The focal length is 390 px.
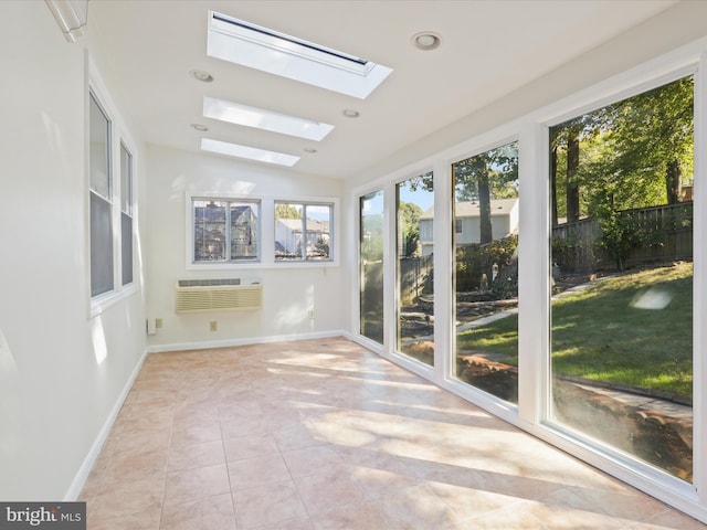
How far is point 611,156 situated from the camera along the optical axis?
2254 millimetres

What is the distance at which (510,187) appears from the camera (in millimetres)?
2898

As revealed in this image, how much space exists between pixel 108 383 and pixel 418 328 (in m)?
2.75

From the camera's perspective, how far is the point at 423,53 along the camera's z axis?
2.38 metres

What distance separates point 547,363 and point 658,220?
107 centimetres

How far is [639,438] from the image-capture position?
6.86 feet

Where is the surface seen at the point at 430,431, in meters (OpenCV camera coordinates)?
(0.52, 1.14, 2.69)

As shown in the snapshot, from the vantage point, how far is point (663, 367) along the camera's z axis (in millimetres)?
1986

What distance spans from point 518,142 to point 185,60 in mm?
2405

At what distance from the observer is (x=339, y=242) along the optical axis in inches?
230

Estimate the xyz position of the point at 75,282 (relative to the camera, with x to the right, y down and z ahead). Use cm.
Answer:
(-144, 9, 205)

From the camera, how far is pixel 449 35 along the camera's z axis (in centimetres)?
219

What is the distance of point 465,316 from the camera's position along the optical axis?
11.1 feet

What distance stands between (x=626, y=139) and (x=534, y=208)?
0.62m

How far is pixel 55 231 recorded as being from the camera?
5.82ft

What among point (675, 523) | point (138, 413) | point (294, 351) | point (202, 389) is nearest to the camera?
point (675, 523)

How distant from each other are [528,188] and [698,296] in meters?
1.15

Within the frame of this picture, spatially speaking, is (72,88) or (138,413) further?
(138,413)

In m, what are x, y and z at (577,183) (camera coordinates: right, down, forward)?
(1.38, -0.50, 2.43)

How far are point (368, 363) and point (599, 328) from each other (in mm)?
2538

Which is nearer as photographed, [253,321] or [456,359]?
[456,359]

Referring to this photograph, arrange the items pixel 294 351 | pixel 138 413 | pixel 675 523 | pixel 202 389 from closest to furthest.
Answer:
pixel 675 523
pixel 138 413
pixel 202 389
pixel 294 351

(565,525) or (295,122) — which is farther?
(295,122)
